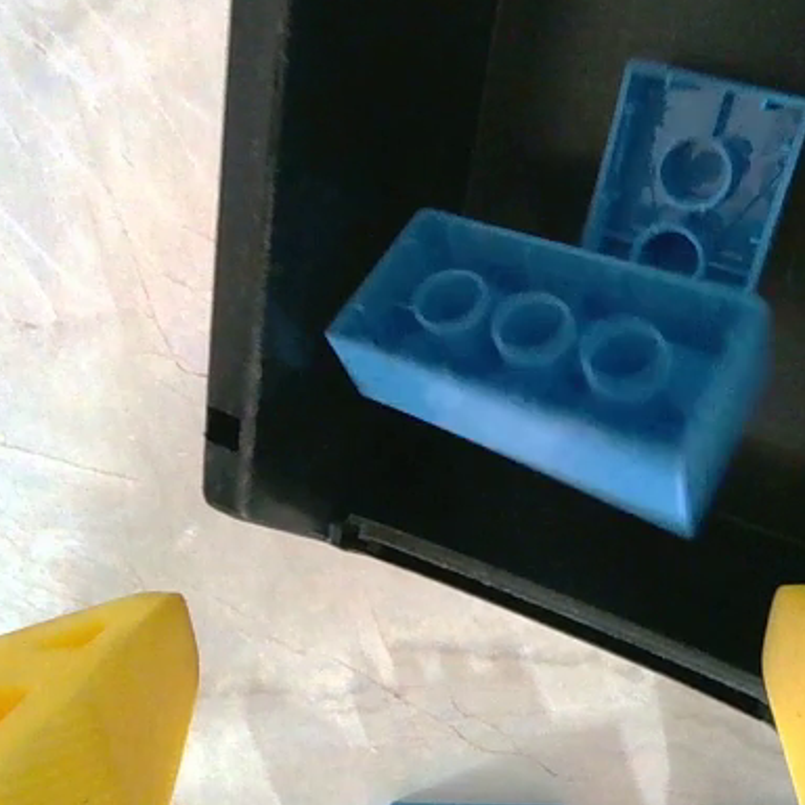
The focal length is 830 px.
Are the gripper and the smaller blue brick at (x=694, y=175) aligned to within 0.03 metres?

No.

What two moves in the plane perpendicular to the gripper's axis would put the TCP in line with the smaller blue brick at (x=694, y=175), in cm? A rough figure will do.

It's 4 centimetres right and 3 centimetres up in the gripper's frame.

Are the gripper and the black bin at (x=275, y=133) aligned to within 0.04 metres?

No.

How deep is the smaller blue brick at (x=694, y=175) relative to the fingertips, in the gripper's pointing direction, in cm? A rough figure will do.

7 centimetres.

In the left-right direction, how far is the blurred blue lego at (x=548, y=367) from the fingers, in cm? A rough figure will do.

1 centimetre right.

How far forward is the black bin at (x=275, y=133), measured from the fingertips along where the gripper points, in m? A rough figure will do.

0.05 metres.

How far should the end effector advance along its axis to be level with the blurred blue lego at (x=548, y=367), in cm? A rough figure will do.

4 centimetres.

